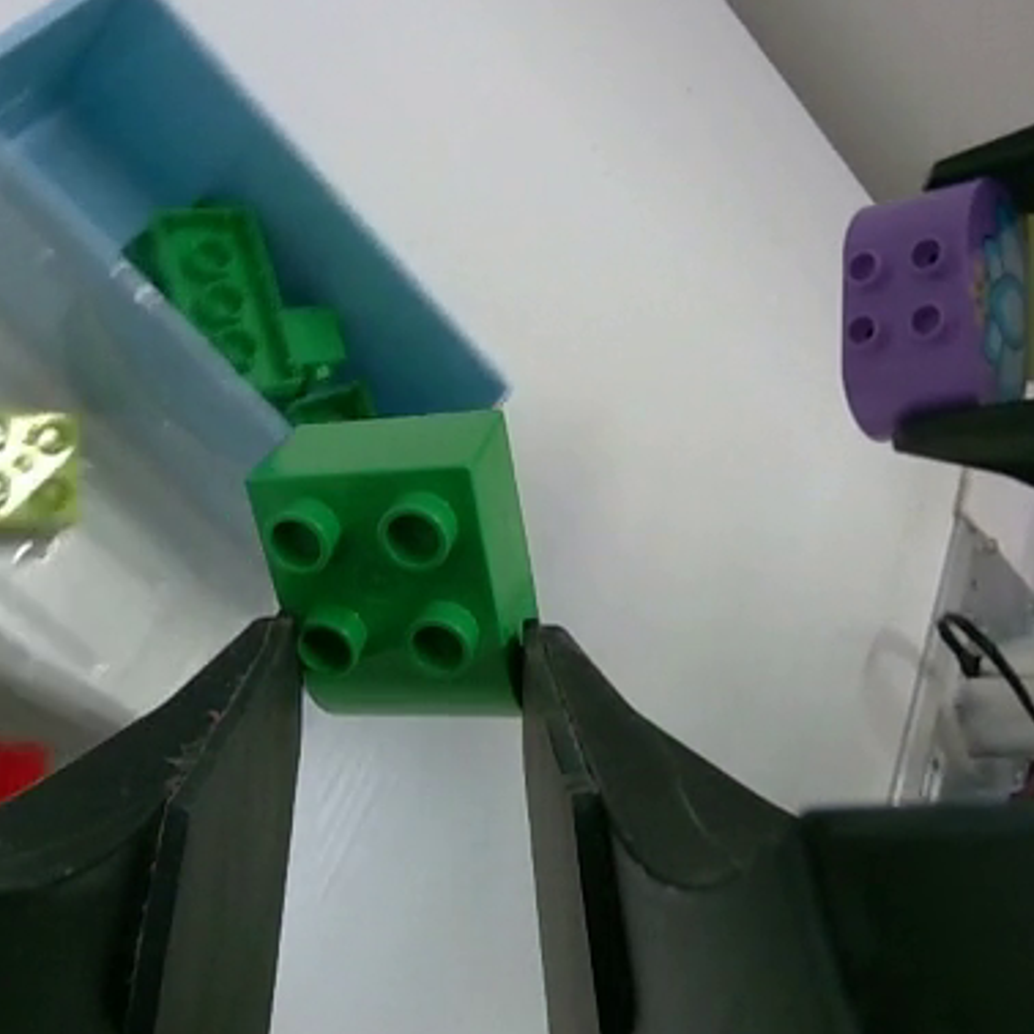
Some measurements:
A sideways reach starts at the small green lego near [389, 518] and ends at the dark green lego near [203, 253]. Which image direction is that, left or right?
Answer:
Left.
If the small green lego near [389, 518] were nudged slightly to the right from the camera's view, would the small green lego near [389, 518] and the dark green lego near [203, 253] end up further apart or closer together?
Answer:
Further apart.
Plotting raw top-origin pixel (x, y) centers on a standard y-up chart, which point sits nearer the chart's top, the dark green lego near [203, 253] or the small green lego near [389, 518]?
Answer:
The small green lego.
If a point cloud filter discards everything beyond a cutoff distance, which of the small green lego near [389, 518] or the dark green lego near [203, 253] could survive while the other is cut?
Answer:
The small green lego.
